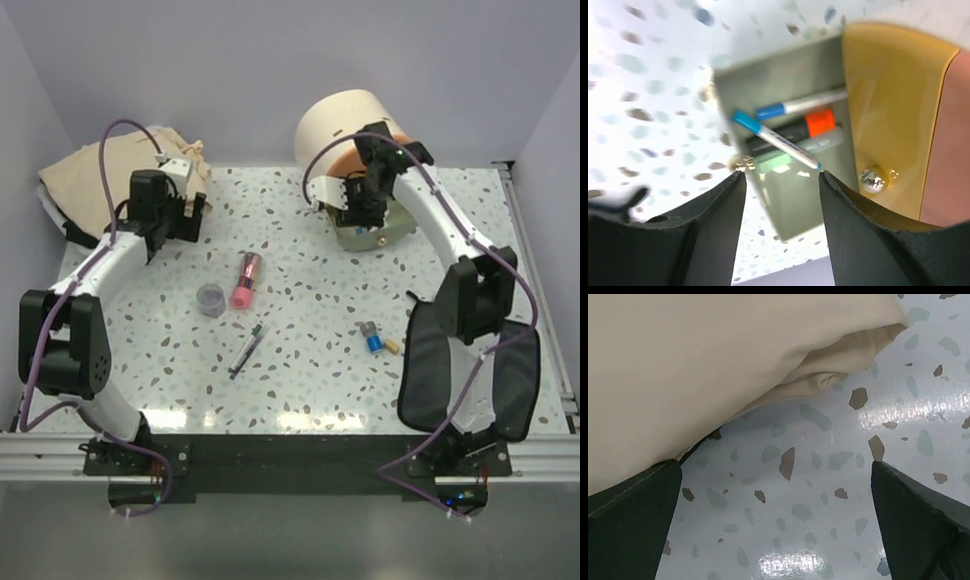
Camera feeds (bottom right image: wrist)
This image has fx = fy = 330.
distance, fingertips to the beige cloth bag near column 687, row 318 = 76 mm
